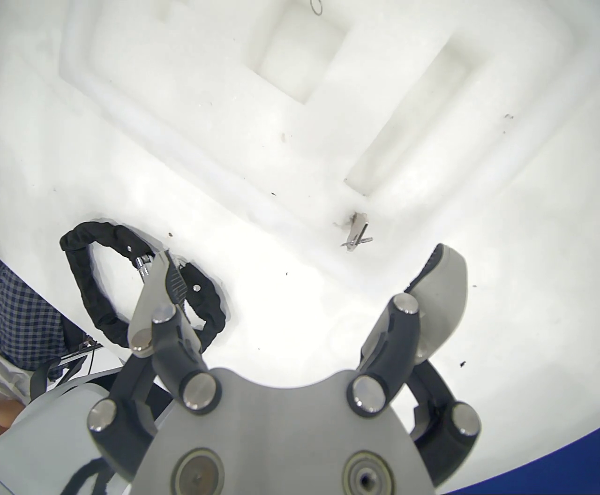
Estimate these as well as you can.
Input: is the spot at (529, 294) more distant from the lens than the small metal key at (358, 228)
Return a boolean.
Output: true
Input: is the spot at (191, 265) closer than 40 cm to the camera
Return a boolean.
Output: true
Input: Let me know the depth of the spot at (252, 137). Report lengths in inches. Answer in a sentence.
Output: From the lens, the spot at (252, 137) is about 5.8 in away.
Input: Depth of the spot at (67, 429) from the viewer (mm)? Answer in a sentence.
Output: From the lens, the spot at (67, 429) is about 325 mm away.
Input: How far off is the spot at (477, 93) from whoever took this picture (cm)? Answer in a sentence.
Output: The distance between the lens and the spot at (477, 93) is 11.1 cm.
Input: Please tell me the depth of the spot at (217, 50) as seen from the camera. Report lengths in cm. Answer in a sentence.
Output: The distance between the lens and the spot at (217, 50) is 13.5 cm.
